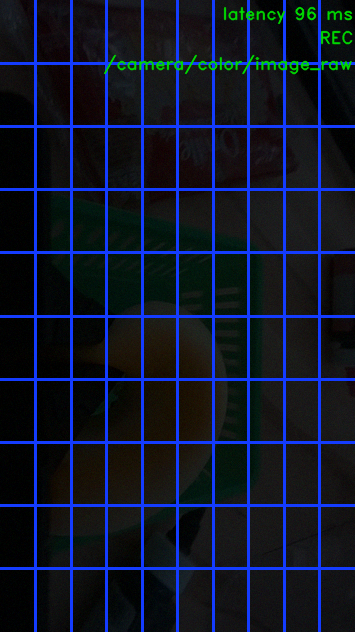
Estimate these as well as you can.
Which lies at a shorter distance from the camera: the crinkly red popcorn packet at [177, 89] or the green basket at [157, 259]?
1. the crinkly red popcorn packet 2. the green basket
2

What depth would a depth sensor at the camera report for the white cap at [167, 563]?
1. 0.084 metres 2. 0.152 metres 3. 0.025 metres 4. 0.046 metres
2

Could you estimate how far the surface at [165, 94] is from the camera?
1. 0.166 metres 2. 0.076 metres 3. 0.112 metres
1

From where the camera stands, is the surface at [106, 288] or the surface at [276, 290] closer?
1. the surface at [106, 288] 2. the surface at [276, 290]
1

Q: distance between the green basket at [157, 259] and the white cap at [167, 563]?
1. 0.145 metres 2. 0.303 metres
1

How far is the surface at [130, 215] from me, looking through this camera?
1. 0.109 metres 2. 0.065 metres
1

